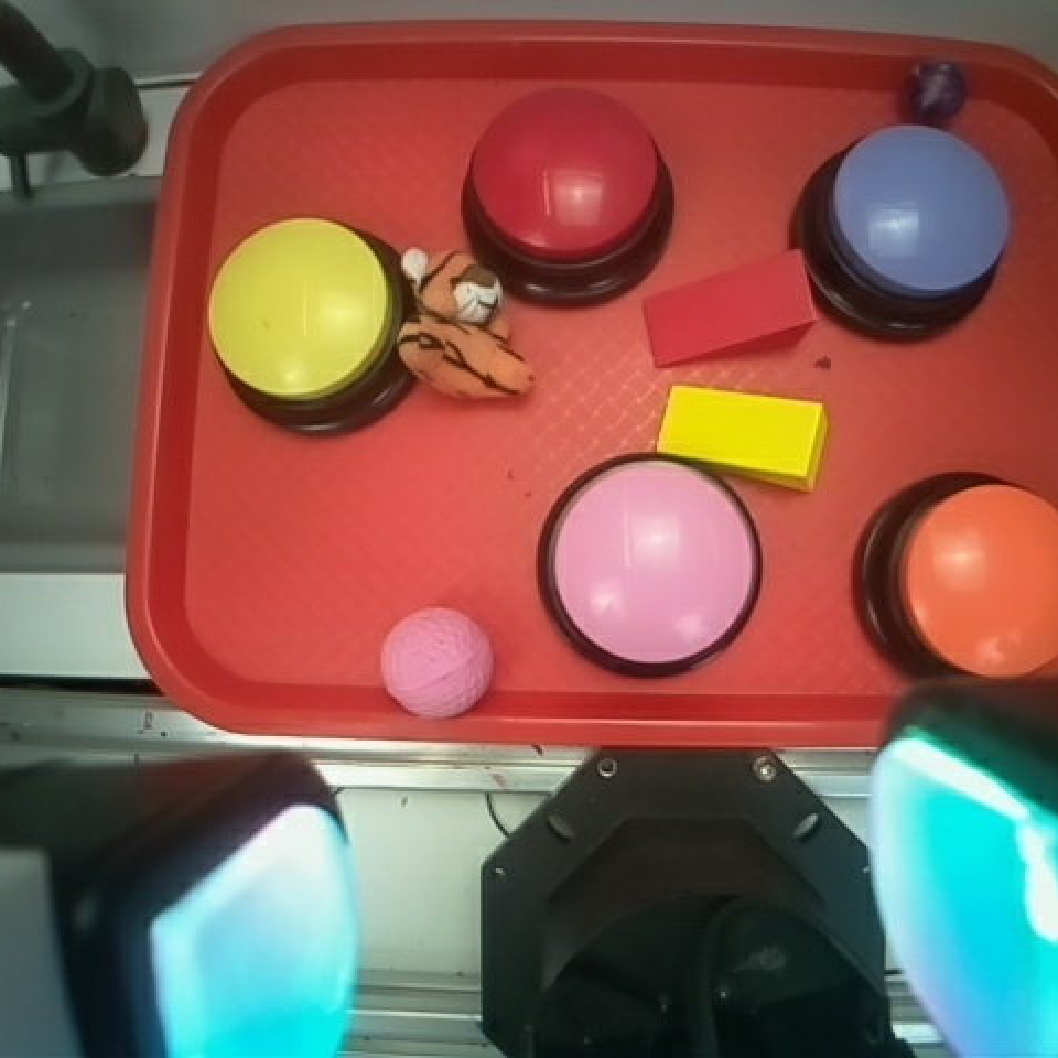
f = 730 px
(1) If the yellow block at (743, 435) were nudged slightly to the left in the image, would the gap between it and the dark-red button at (569, 177) in the photo shrink?
Solution: yes
(2) If you push the red tray at (303, 596) toward the centre of the photo, on which side of it are you, right or left?
Solution: left
(3) The yellow block at (743, 435) lands on which side, left or right, if the image is flipped top-to-bottom?
Solution: right
